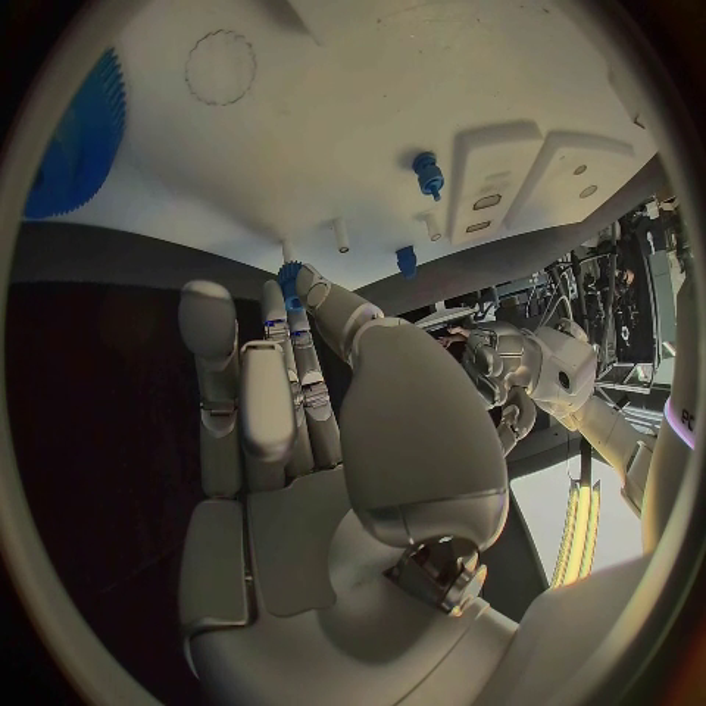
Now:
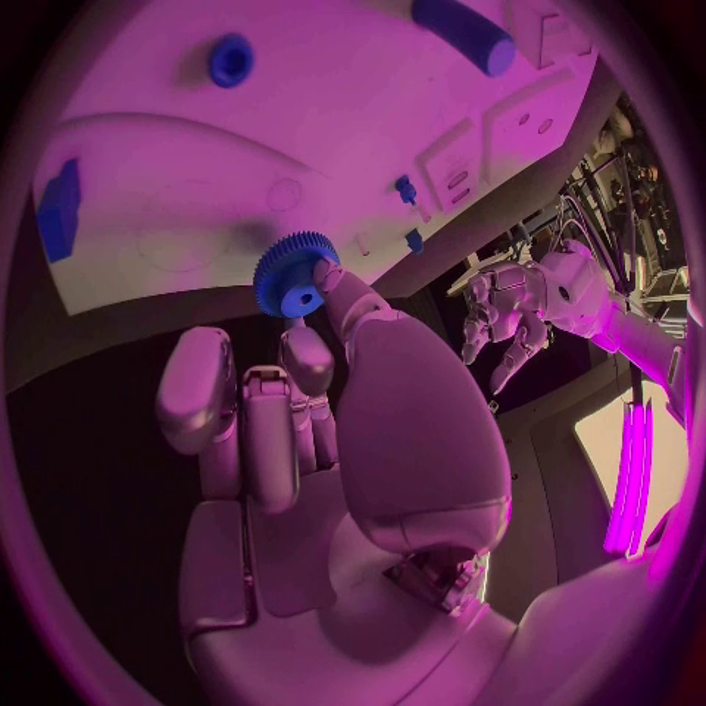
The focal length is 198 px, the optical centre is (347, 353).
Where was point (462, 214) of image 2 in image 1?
[462, 251]
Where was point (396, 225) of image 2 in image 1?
[392, 228]
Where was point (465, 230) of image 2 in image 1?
[455, 271]
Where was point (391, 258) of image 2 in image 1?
[373, 272]
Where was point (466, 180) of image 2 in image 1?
[494, 208]
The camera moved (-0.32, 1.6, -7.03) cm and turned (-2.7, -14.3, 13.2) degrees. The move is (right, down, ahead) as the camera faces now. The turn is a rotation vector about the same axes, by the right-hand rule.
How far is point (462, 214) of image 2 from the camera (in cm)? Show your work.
Match in image 1: (462, 251)
Lens distortion: too large to triangulate
Depth by eye ≈ 25.0 cm
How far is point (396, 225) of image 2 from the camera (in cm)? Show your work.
Match in image 1: (392, 228)
Lens distortion: too large to triangulate
Depth by eye ≈ 20.8 cm
